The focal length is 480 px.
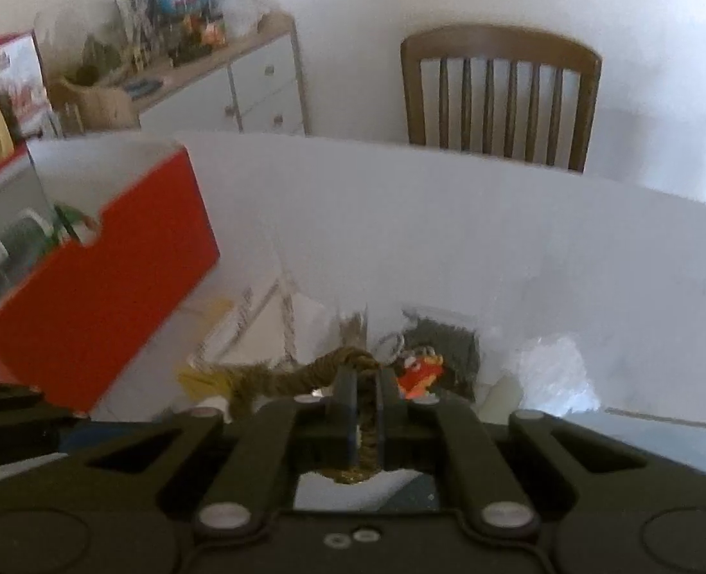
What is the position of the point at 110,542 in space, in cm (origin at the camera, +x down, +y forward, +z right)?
(3.2, 4.8, -3.0)

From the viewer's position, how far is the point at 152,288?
1.103 ft

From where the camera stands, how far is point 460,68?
0.993 m

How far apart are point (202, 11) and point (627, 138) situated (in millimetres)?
1105

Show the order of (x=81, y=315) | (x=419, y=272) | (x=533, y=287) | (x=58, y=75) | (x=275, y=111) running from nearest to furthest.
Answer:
(x=81, y=315)
(x=533, y=287)
(x=419, y=272)
(x=58, y=75)
(x=275, y=111)

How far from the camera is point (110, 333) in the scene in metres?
0.303

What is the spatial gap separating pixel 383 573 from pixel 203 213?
361mm

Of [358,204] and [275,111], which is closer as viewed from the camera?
[358,204]

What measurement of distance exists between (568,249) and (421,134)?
79.8cm

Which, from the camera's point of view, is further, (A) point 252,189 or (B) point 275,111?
(B) point 275,111

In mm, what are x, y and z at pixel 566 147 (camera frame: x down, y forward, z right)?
(-321, 1001, 494)

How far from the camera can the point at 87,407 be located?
29.1 cm

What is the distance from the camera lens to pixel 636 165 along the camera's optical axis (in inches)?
40.43

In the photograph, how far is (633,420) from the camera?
24.6 cm

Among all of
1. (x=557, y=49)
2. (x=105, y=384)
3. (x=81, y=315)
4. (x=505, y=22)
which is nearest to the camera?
(x=81, y=315)

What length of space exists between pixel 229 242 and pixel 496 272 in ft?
0.781

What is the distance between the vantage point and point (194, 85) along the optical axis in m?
0.845

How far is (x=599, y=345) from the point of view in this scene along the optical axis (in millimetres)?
294

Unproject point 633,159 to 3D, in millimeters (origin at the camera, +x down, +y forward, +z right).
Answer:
(-314, 1022, 703)

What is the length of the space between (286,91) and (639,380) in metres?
1.122

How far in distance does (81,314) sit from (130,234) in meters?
0.066

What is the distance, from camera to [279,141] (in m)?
0.584
